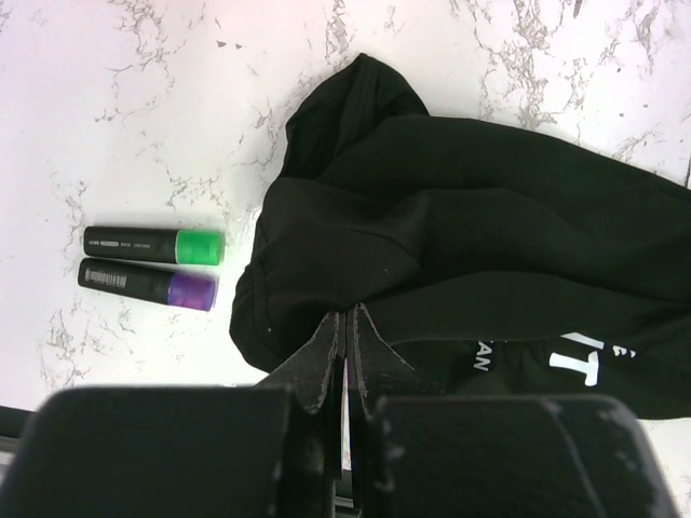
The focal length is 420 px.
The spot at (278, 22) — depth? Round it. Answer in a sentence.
In this image, the depth of the spot at (278, 22) is roughly 33cm.
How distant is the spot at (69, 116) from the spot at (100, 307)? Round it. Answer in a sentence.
The direct distance between the spot at (100, 307) and the spot at (69, 116) works out to 15cm.
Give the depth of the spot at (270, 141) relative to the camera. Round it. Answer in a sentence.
From the viewpoint of this photo, the spot at (270, 141) is 34cm away.
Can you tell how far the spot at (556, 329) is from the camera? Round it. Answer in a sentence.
The spot at (556, 329) has a depth from the camera of 33cm.
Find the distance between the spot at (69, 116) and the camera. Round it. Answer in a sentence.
Seen from the camera, the spot at (69, 116) lies at a depth of 33cm.
